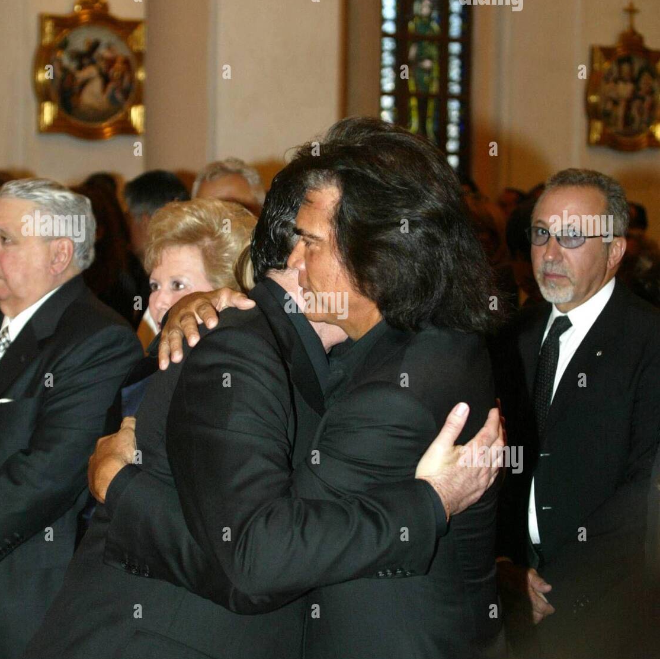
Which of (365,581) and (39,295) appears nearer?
(365,581)

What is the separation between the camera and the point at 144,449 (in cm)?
241

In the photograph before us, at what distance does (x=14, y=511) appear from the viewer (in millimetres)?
3459

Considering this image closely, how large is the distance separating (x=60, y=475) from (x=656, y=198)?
1097cm

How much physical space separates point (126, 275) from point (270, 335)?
3605mm

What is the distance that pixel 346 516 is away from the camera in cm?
216

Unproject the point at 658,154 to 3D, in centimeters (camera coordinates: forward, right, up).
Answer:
(1322, 399, 212)

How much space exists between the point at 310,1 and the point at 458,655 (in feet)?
26.5

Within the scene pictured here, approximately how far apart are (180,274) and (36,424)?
701 millimetres

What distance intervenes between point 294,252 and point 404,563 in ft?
2.43

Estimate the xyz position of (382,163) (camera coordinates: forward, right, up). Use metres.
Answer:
(2.35, 0.11, 0.36)

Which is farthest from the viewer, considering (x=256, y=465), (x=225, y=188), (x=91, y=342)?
(x=225, y=188)

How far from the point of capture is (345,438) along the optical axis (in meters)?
2.23

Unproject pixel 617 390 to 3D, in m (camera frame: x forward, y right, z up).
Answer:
(3.78, 1.00, -0.21)

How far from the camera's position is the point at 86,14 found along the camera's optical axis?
391 inches

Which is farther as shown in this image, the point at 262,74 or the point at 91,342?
the point at 262,74

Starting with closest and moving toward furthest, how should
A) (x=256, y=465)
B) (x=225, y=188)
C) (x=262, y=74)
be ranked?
(x=256, y=465)
(x=225, y=188)
(x=262, y=74)

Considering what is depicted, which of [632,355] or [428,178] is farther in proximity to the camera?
[632,355]

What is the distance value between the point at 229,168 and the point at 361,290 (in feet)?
11.2

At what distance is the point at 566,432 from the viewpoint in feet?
12.5

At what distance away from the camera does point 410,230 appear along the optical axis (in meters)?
2.35

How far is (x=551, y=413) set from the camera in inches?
152

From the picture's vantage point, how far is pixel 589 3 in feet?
41.7
